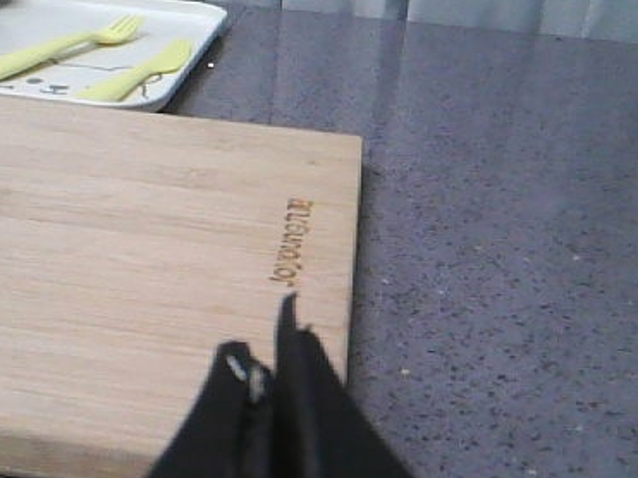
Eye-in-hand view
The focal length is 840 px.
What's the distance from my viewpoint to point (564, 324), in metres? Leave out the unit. 0.321
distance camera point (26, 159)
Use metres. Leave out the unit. 0.361
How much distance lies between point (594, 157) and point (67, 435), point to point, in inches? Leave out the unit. 13.9
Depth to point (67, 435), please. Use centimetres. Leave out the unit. 21.6
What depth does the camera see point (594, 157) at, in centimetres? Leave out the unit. 47.9
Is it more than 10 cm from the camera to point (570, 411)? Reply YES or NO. YES.
